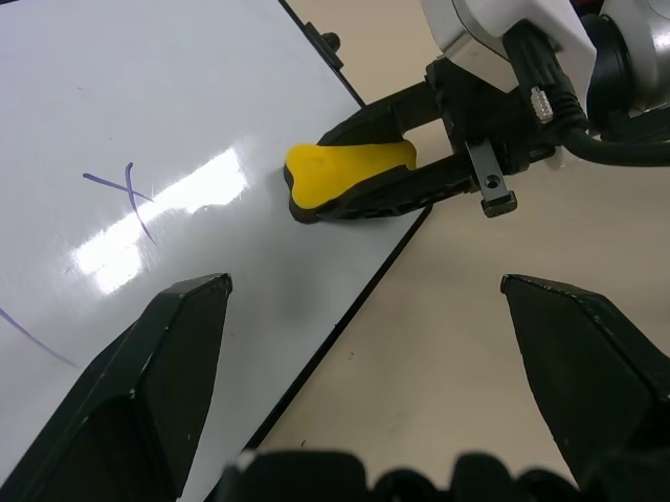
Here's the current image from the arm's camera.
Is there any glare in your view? Yes, a bright reflection of a light shows on the glossy white board.
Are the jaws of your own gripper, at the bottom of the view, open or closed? Your gripper's jaws are open, with a wide gap between them.
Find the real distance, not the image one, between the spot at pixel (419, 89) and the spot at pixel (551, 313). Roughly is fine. 14 cm
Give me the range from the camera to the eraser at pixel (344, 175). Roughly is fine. 20 cm
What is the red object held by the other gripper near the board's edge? The object held there is yellow, not red, and it looks like a whiteboard eraser with a dark base.
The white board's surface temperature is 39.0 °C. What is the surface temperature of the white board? The white board's surface temperature is 39.0 °C.
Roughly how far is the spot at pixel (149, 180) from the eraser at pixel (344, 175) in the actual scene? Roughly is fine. 9 cm
